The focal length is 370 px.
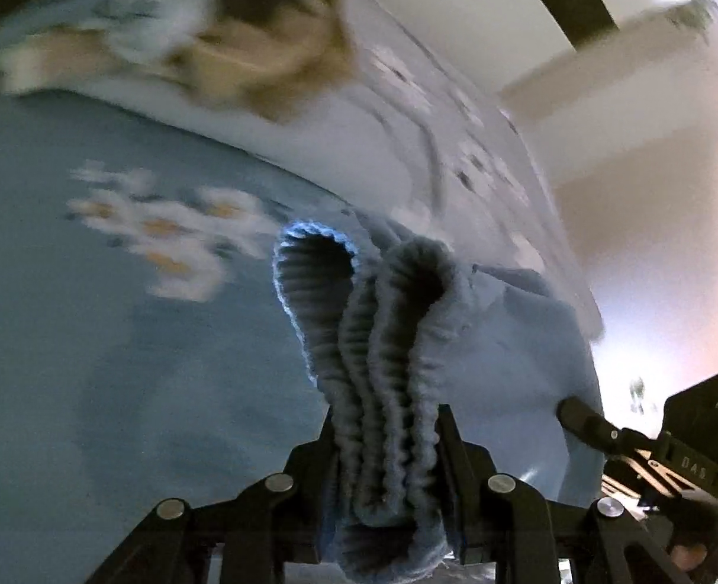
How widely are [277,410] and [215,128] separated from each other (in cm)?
29.4

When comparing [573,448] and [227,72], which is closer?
[573,448]

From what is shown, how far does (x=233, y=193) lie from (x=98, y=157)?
15.4cm

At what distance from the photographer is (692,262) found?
1306 millimetres

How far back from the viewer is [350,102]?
496 millimetres

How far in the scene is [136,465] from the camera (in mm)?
205

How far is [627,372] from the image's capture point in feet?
5.03

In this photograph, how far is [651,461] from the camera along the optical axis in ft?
0.40

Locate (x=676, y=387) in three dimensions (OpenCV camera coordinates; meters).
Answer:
(1.637, 0.463, 1.300)

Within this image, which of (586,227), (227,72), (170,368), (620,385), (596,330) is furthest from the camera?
(586,227)

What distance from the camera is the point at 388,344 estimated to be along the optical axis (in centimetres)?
10.3

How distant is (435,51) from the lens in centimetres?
106.3

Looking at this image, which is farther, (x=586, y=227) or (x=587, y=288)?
(x=586, y=227)

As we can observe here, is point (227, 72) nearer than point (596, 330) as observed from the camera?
Yes

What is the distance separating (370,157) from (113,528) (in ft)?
1.65

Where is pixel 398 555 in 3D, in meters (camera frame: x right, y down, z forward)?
(0.011, 0.081, 0.090)

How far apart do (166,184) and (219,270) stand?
0.11 metres

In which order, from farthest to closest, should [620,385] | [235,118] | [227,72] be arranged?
[620,385], [235,118], [227,72]

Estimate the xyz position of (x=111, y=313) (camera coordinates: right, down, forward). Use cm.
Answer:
(-19.6, 1.3, 23.9)

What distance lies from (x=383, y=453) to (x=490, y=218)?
0.63 metres

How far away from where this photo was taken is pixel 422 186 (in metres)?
0.54

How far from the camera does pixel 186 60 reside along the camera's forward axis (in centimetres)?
28.2

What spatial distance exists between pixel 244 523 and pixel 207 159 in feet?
1.22
